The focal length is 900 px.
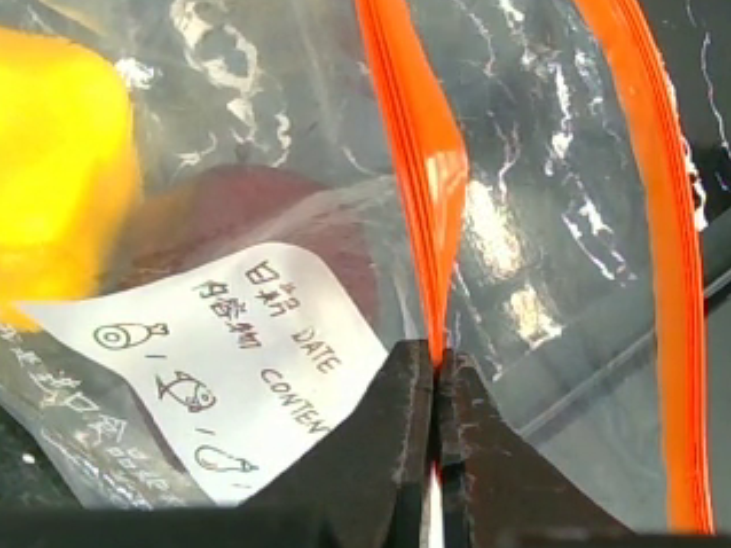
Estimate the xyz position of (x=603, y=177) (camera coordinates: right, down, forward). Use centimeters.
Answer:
(11.4, -4.6, 41.9)

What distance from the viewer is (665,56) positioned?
428mm

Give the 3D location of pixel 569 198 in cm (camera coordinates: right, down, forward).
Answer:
(9.6, -3.5, 41.1)

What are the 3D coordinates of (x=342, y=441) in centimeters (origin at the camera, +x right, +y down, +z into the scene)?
(-0.2, 1.9, 10.2)

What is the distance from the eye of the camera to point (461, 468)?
0.10 m

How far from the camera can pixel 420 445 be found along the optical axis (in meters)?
0.10

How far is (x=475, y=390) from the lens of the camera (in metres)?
0.12

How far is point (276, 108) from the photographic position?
0.34 metres

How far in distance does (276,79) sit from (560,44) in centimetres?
14.0

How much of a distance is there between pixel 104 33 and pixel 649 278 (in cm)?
27.6

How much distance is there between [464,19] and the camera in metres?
0.38

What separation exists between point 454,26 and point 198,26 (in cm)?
11.1

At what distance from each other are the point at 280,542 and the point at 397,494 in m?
0.05

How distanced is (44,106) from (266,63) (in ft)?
0.34

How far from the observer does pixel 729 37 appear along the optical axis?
0.45 metres

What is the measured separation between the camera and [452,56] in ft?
1.25

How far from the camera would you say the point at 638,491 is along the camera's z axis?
0.44 m
